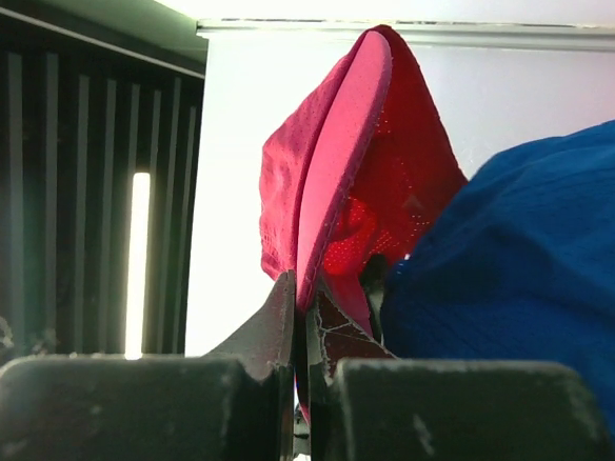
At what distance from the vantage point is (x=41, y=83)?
87.45 inches

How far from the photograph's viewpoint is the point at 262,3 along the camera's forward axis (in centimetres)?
77.3

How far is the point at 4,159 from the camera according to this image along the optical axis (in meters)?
2.124

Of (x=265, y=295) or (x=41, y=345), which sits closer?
(x=265, y=295)

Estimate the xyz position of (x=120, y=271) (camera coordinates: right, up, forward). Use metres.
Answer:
(-1.239, -0.269, 2.709)

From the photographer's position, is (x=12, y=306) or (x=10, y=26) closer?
(x=10, y=26)

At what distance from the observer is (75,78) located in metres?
2.328

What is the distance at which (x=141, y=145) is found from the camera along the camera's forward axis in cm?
271.9

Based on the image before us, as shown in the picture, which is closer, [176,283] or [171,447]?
[171,447]

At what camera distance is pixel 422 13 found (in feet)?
2.238

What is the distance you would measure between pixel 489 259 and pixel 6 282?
2.613 m

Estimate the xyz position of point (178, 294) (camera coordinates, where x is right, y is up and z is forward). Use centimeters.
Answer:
(-99.8, -49.4, 317.0)

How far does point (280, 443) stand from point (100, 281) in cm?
281.2

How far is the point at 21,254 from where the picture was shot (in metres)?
2.187

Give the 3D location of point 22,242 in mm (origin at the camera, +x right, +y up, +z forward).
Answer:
(-1539, -65, 2198)

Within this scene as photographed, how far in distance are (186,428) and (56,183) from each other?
272.2 cm

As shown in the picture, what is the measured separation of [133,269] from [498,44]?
2.508m

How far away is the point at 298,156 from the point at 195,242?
3.240 feet

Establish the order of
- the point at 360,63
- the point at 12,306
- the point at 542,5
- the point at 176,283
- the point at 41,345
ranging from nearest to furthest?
1. the point at 360,63
2. the point at 542,5
3. the point at 12,306
4. the point at 41,345
5. the point at 176,283

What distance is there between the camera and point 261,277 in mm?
995

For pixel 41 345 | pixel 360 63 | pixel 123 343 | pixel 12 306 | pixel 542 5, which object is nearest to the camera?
pixel 360 63

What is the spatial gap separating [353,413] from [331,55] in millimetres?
900

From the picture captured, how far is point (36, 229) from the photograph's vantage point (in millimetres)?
2268
